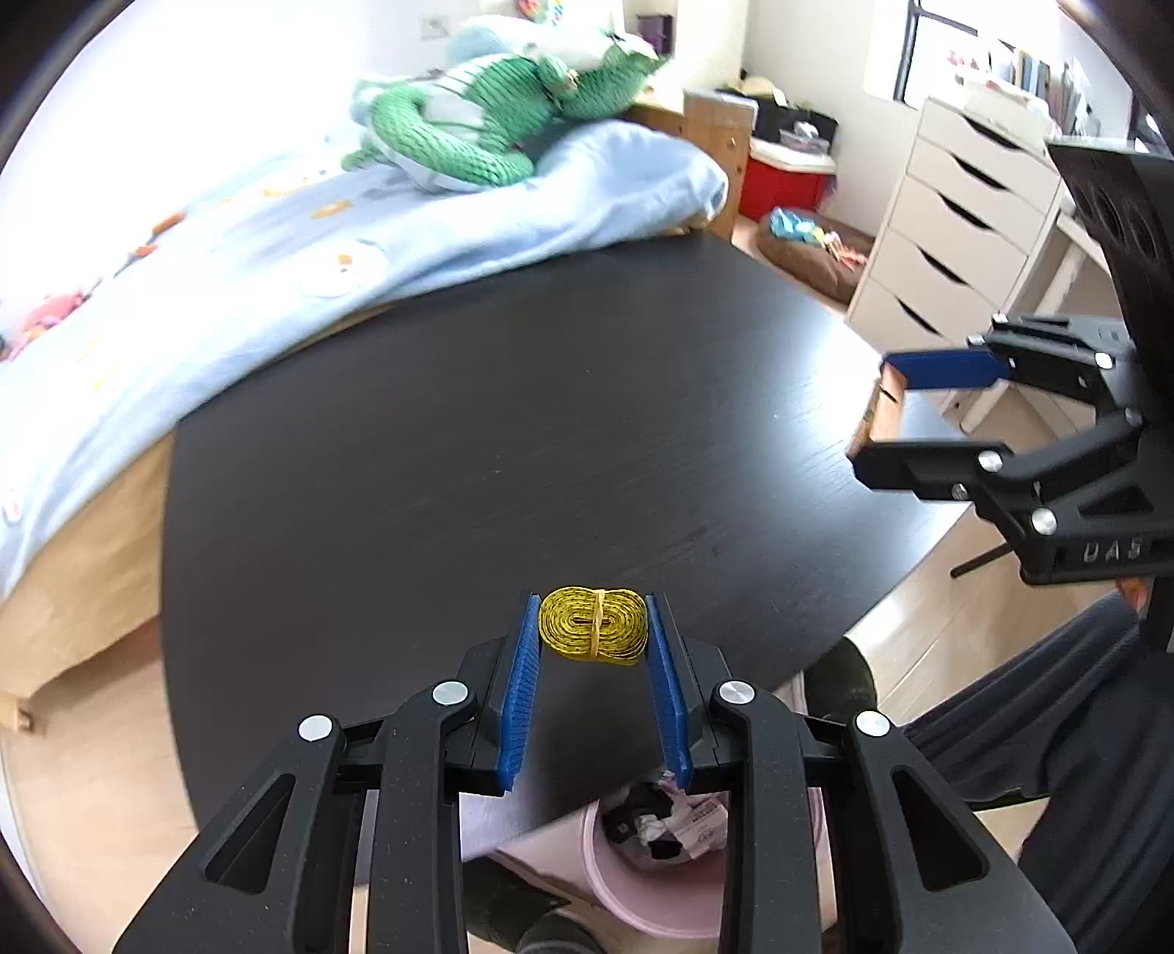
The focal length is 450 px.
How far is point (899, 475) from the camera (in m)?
0.119
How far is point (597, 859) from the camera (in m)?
0.277
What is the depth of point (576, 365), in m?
0.301
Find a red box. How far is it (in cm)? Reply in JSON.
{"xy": [768, 187], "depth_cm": 118.1}
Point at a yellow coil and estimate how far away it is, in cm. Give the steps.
Position in the image: (580, 624)
Edges: (591, 660), (595, 590)
Apparent size = sqrt((595 - 591)**2 + (660 - 590)**2) = 70 px
Real size ~ 1.9 cm
Distance from the camera = focal length * real size / apparent size = 450 * 1.9 / 70 = 12.2 cm
